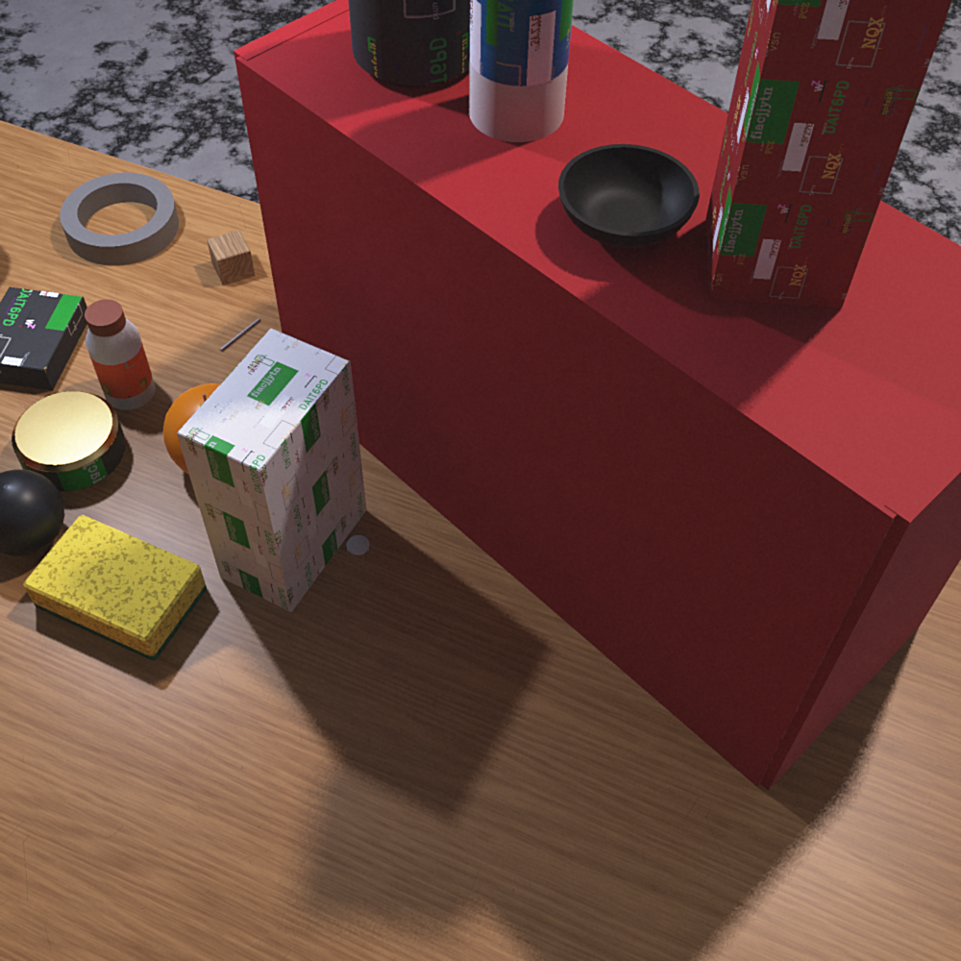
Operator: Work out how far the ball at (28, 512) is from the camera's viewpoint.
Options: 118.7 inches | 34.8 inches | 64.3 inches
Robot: 34.8 inches
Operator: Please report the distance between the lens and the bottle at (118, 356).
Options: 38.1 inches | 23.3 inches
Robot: 38.1 inches
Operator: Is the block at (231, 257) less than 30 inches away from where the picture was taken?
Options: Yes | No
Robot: No
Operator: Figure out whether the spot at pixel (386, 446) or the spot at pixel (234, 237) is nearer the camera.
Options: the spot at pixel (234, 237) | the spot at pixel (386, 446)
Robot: the spot at pixel (386, 446)
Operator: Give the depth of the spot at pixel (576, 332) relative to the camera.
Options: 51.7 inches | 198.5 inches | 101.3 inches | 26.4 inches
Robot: 26.4 inches
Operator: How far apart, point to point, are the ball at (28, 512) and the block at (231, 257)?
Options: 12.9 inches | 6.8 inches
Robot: 12.9 inches
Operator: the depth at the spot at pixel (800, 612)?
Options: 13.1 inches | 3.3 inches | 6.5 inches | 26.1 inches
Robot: 26.1 inches
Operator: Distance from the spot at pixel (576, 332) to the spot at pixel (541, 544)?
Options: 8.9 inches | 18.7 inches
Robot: 8.9 inches
